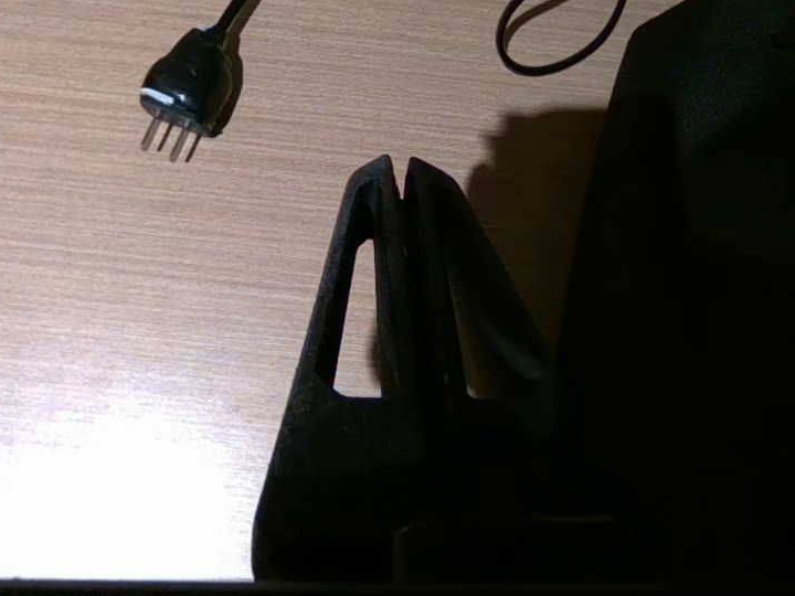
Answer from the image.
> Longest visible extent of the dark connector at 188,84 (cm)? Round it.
5
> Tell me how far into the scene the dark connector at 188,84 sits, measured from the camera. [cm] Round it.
27
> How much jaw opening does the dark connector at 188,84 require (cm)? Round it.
3
